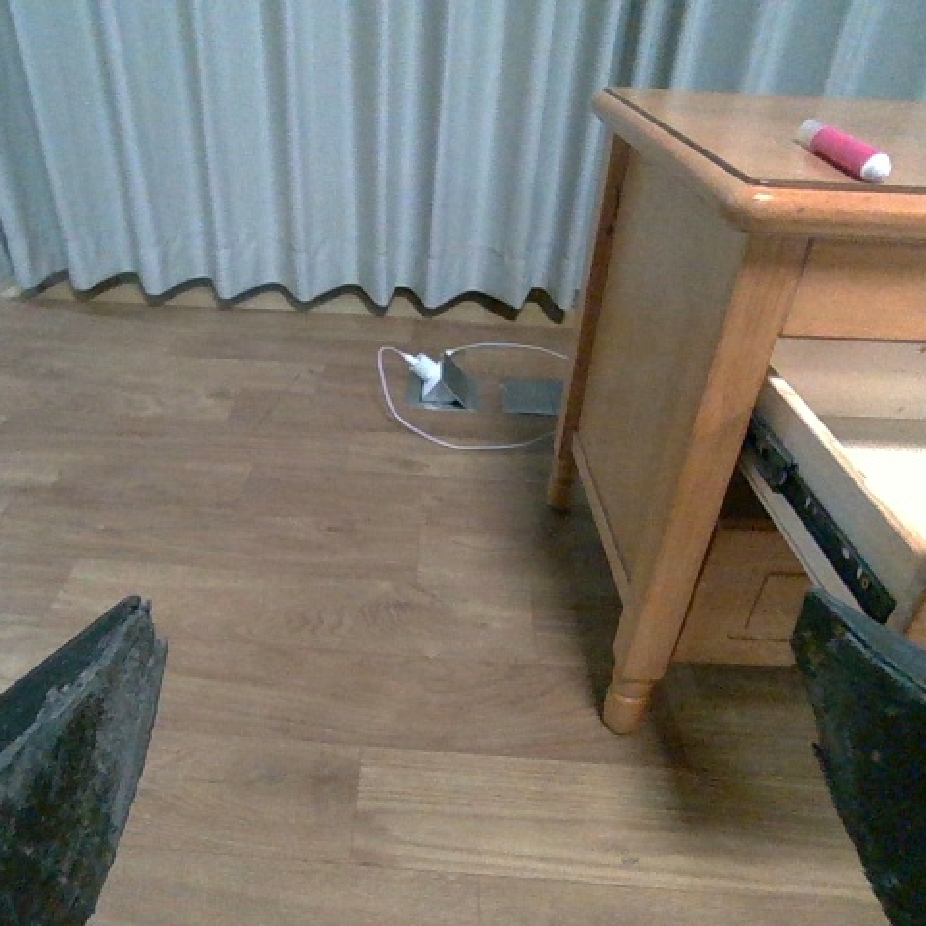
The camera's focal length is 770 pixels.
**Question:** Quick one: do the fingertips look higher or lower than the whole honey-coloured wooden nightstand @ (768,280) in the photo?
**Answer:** lower

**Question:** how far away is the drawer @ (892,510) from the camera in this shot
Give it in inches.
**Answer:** 15.2 inches

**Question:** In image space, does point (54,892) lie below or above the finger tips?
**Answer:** below

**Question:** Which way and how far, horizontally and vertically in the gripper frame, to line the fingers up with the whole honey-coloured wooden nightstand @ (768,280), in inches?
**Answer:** right by 8.6 inches and down by 2.4 inches

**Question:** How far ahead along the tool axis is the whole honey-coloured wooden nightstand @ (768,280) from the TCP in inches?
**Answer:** 15.1 inches

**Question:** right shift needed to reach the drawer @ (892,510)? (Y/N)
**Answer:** Y

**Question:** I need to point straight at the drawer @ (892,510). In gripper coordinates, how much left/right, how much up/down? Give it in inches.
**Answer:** right by 9.6 inches and down by 5.5 inches

